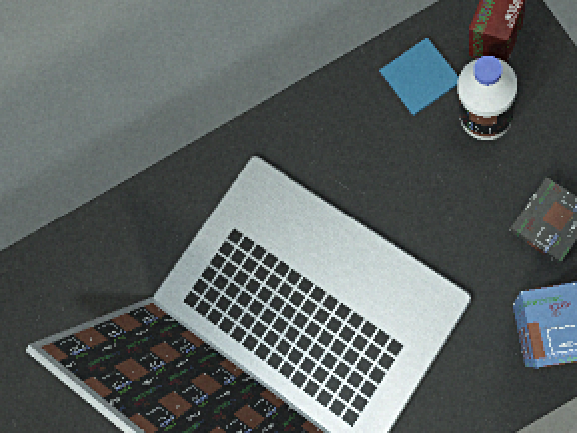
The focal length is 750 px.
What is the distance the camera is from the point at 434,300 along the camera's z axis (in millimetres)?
907

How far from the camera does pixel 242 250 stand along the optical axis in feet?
3.21

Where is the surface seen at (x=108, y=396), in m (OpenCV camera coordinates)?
(-0.177, 0.178, 0.794)

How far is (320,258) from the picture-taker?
951 mm

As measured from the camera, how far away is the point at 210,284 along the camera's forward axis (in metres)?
0.98

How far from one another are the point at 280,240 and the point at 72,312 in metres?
0.29

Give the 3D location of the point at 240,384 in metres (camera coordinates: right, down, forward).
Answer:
(-0.054, 0.195, 0.913)

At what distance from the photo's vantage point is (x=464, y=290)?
901 millimetres

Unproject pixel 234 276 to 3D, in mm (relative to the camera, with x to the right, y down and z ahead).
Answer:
(-67, 75, 974)

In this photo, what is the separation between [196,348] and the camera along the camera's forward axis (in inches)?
36.95

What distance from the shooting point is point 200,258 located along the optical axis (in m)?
0.99

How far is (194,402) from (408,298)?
0.895 feet

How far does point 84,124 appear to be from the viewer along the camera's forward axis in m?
2.15

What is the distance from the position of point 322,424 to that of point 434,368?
0.484ft

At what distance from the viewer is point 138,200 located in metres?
1.04
